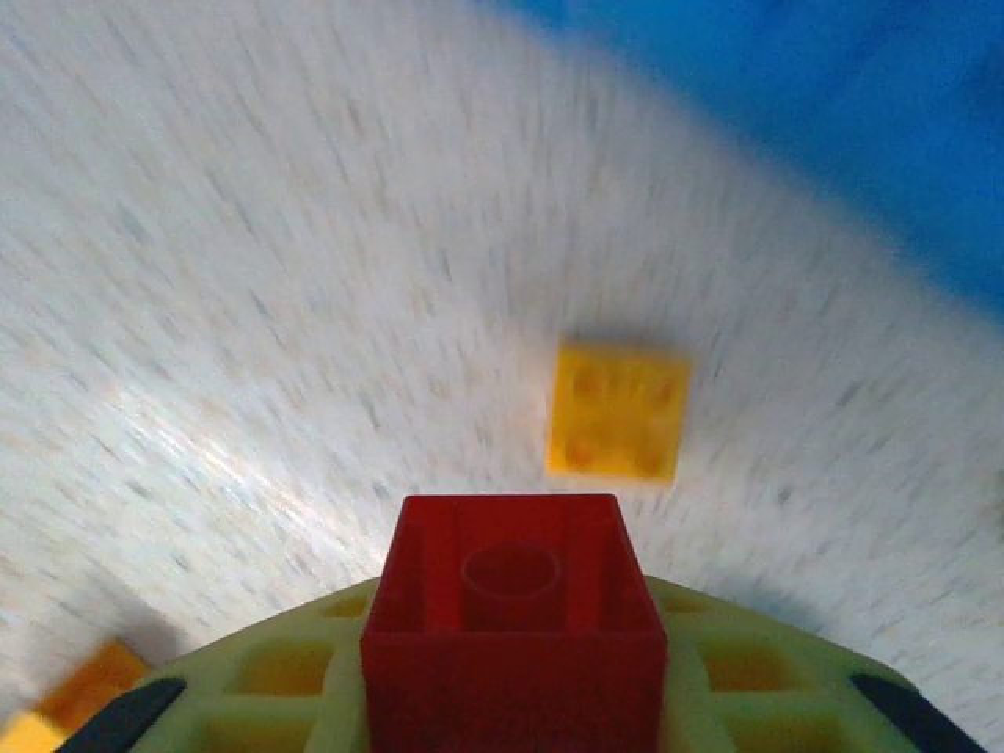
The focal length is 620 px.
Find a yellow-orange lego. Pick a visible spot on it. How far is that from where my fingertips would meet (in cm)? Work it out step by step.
Where the fingertips would meet: at (513, 610), depth ≈ 9.3 cm
Yellow-orange lego: at (618, 396), depth ≈ 14.4 cm
Ahead = object depth - fingertip depth = 14.4 - 9.3 = 5.1 cm
Right of the fingertips ≈ 2.5 cm
Down from the fingertips ≈ -3.2 cm
Straight-line distance = √(ahead² + right² + down²) = √(5.1² + 2.5² + (-3.2)²) = 6.5 cm
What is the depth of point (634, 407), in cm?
14.4
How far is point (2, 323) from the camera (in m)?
0.169
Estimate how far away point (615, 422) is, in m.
0.145
